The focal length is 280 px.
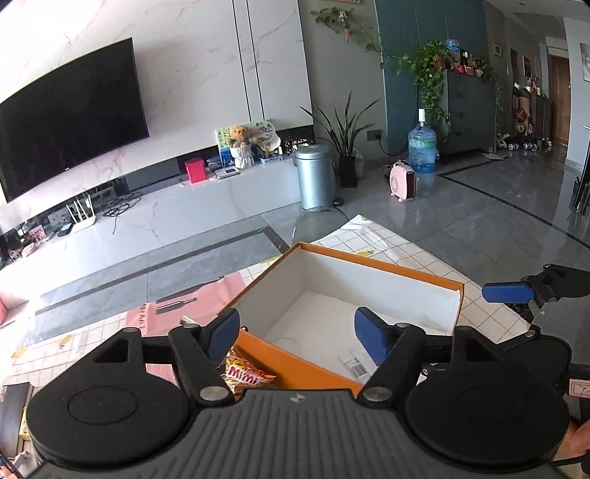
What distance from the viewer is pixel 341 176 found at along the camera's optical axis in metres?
2.132

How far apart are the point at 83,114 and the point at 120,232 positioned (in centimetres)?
81.9

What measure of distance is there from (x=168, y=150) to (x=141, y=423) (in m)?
1.960

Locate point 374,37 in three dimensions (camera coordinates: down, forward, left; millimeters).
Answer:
(-1806, 1907, -699)

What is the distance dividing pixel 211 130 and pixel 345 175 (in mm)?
1073

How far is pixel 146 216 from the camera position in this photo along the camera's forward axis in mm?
1567

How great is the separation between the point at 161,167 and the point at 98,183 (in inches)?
19.13

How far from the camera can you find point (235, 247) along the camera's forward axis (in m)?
1.587

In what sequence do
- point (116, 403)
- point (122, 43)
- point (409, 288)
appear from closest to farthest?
point (116, 403) < point (409, 288) < point (122, 43)

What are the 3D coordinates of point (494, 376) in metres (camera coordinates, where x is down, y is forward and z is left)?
(0.037, 0.054, -0.055)

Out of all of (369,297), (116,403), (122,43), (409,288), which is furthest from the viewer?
(122,43)

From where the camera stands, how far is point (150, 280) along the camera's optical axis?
1401 mm

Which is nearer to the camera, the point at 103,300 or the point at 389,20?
the point at 103,300

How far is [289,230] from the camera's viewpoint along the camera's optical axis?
168.9 cm

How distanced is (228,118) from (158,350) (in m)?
1.959

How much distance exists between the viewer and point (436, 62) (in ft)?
6.527

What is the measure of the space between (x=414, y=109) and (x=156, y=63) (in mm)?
2321

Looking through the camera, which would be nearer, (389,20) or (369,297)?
(369,297)

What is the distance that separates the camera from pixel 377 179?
7.255 ft

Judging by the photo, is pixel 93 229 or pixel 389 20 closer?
pixel 93 229

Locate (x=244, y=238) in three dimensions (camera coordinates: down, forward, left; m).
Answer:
(-0.009, 1.664, 0.303)

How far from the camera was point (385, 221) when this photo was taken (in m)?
1.610

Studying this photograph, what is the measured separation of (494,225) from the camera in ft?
4.630
